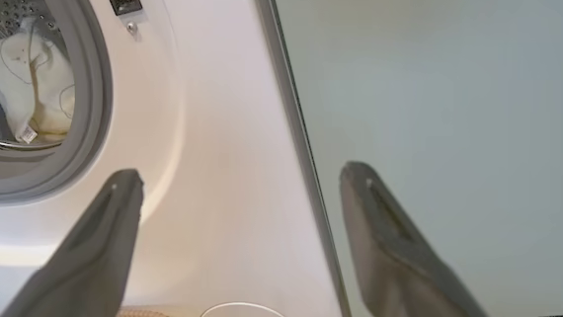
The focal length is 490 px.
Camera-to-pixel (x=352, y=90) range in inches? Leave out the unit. 14.2
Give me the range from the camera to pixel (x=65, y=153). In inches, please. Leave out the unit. 17.5
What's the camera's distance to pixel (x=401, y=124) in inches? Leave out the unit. 14.9
